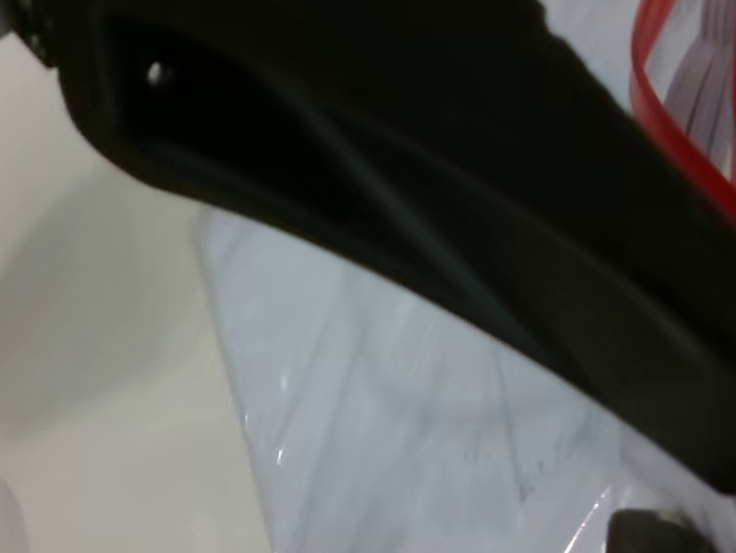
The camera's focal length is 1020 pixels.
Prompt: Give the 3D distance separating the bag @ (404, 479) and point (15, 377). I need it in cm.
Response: 22.5 centimetres

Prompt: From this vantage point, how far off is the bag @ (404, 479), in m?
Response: 0.301 metres

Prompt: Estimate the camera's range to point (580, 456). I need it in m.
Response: 0.267 metres

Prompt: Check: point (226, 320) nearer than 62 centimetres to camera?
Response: yes

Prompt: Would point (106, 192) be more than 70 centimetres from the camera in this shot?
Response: no

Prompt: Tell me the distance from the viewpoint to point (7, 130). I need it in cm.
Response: 52.6 centimetres

